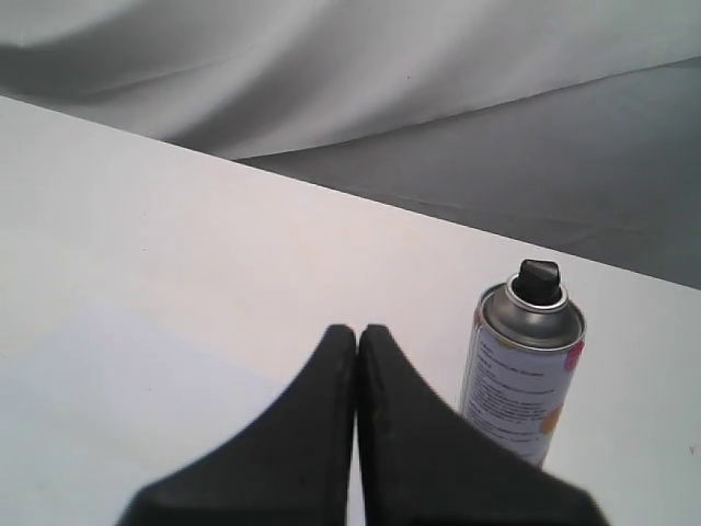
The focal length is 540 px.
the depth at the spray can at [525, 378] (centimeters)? approx. 28.9 cm
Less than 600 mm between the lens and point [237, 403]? yes
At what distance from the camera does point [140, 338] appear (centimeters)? approx. 46.7 cm
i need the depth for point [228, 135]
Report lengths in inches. approx. 39.7 in
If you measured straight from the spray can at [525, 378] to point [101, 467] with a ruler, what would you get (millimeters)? approx. 282 mm
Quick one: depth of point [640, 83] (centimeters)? approx. 73.4 cm
